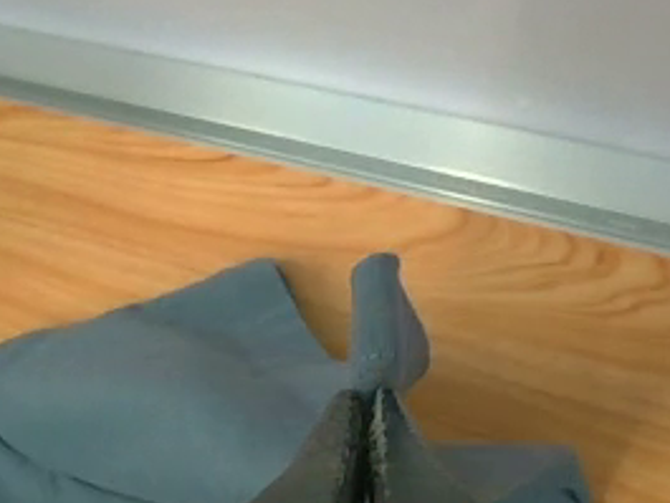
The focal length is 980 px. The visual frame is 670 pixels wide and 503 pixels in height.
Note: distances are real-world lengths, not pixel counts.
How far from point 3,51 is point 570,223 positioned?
0.231 m

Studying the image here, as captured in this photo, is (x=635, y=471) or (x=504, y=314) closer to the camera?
(x=635, y=471)

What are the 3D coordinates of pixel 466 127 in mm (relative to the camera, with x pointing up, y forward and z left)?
(41, 331, -44)

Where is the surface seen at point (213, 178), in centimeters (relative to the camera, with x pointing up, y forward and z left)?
(2.5, 34.2, 4.1)

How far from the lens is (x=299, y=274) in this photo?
31.9 centimetres

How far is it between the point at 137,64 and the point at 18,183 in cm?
6.2

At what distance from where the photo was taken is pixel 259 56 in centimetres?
35.2

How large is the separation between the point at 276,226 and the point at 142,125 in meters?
0.071

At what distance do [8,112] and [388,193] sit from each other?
0.156m

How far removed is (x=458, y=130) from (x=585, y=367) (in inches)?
3.72

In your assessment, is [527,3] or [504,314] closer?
[527,3]

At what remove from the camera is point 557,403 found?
28.1cm

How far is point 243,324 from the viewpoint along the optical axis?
0.315 meters

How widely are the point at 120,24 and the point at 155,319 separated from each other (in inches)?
4.65

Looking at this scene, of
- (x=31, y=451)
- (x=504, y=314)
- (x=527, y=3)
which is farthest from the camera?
(x=31, y=451)

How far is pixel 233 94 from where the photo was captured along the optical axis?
0.356 meters

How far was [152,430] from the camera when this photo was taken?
0.304m

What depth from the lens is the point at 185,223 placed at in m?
0.339

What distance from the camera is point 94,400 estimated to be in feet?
1.024

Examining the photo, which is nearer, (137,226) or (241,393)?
(241,393)

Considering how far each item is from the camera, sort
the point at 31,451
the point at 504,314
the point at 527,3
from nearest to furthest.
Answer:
the point at 527,3, the point at 504,314, the point at 31,451

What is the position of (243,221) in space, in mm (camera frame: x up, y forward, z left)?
(10, 333, 30)

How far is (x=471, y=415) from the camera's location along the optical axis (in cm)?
28.6
